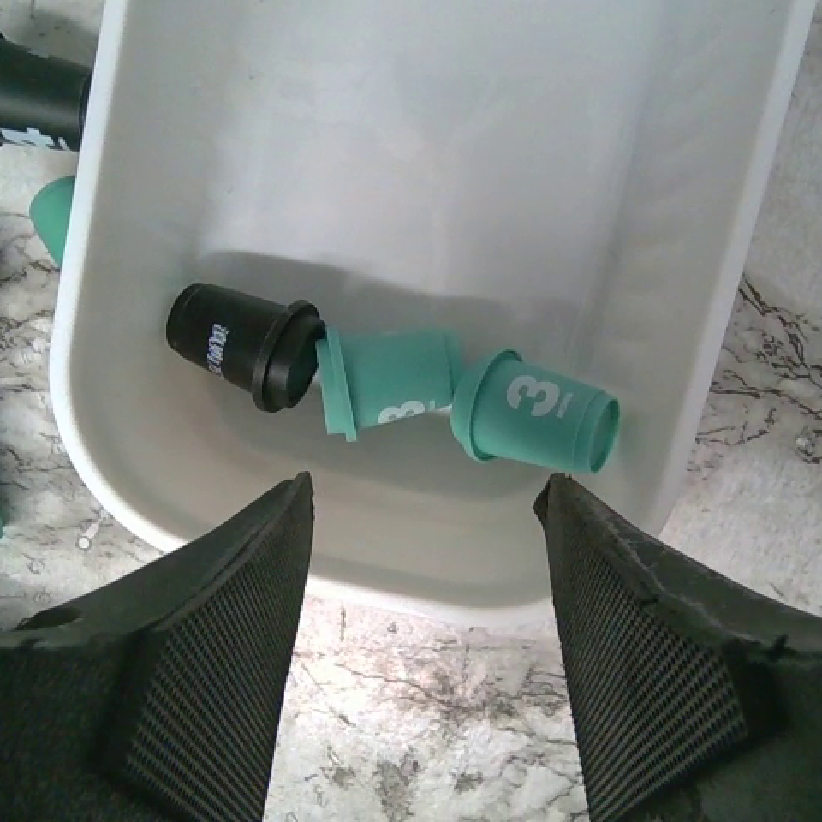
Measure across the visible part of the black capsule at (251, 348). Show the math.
True size ≈ 4.7 cm
Edge pixels: (167, 327), (315, 364)
Size in the image = √((315 - 167)² + (364 - 327)²) = 153 px
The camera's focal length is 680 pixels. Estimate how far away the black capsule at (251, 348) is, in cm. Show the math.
Distance = focal length · true size / size in the image = 680 · 4.7 / 153 = 20.9 cm
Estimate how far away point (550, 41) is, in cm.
21.7
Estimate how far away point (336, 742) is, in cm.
24.9
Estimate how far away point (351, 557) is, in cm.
18.5
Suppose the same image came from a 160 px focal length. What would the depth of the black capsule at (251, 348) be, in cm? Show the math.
Distance = focal length · true size / size in the image = 160 · 4.7 / 153 = 4.9 cm
